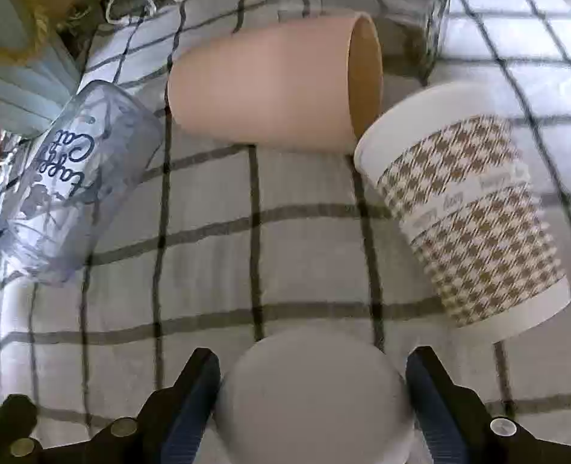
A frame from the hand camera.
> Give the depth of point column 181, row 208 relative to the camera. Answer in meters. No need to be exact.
around 0.22 m
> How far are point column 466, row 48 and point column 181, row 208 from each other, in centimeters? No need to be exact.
around 21 cm
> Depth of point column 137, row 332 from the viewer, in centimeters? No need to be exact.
around 20 cm
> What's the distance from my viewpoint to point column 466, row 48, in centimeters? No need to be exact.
around 21 cm
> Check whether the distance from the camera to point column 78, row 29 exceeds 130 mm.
yes
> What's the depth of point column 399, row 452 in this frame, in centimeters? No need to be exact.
around 9 cm
